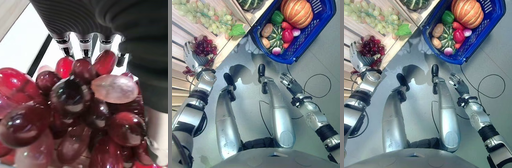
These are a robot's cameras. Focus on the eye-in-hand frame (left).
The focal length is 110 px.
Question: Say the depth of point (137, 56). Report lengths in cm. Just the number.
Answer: 5.4

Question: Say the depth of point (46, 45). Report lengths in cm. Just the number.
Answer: 20.3

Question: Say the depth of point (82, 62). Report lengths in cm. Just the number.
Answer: 9.0

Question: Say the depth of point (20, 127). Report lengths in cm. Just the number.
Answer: 6.5

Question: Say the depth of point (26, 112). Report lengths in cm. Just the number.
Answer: 6.9

